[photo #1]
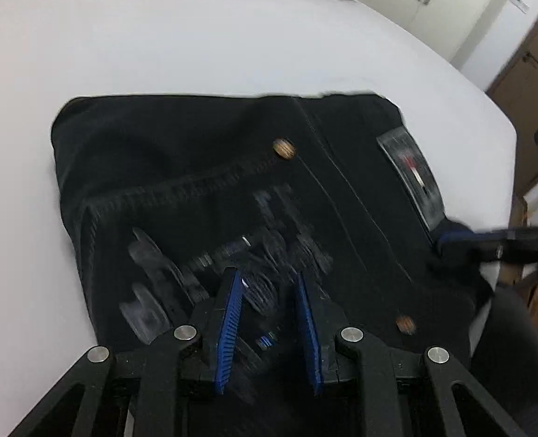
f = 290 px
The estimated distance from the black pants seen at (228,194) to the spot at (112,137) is 7.6 cm.
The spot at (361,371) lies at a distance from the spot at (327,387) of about 1.0 cm.
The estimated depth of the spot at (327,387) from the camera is 6.5 cm.
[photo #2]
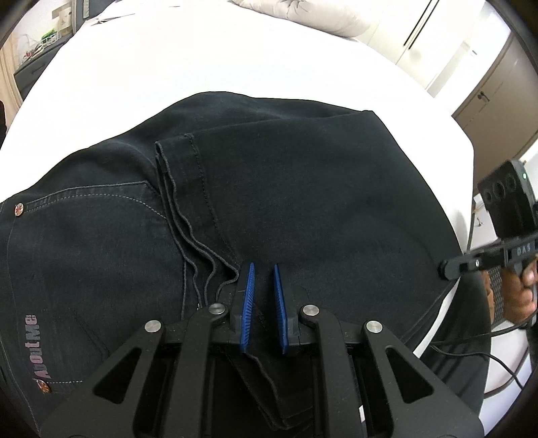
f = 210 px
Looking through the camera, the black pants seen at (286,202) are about 15.2 cm away.
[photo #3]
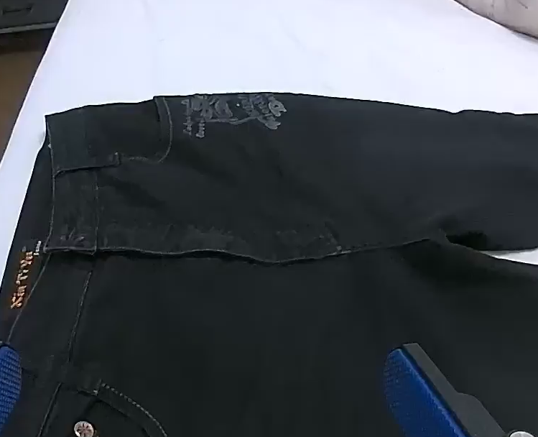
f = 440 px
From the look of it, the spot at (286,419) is 24.4 cm from the camera.
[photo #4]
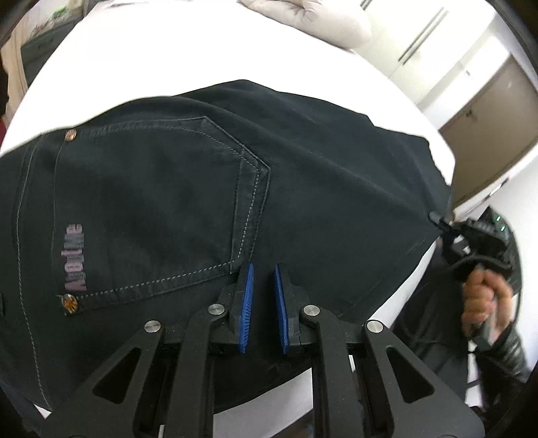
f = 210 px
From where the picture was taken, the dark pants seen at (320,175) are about 16.3 cm away.
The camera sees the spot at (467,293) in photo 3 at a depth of 33.0 cm.
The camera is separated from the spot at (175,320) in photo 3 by 27.8 cm.
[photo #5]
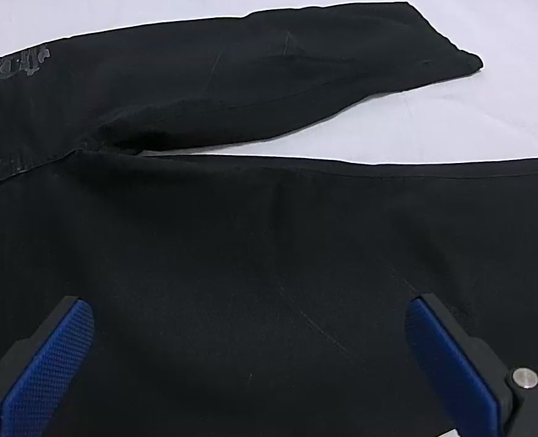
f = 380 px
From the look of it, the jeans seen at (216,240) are 25.1 cm from the camera.
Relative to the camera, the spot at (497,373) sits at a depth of 7.3 cm.
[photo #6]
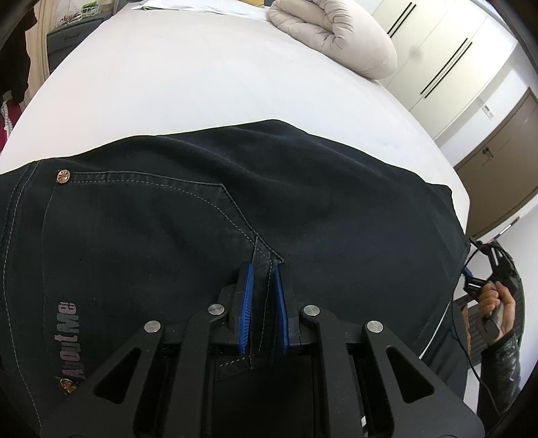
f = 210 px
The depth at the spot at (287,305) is 9.0 cm.
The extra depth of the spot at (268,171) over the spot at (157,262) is 5.9 cm.
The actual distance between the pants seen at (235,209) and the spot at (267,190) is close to 2.9 cm.
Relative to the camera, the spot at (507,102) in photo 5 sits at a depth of 35.8 cm.
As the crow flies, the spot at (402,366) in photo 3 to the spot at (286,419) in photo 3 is 15.6 cm.
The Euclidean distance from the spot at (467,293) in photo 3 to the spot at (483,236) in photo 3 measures 8.6 cm.
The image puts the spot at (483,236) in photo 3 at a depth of 39.0 cm.
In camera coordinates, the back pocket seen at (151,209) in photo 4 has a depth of 11.0 cm.
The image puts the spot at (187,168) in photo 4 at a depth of 12.8 cm.
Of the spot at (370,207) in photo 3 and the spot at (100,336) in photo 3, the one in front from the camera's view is the spot at (100,336) in photo 3.
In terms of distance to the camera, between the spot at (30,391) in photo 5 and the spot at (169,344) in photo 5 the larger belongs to the spot at (169,344) in photo 5.
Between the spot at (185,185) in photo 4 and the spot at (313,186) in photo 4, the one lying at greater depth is the spot at (313,186) in photo 4.
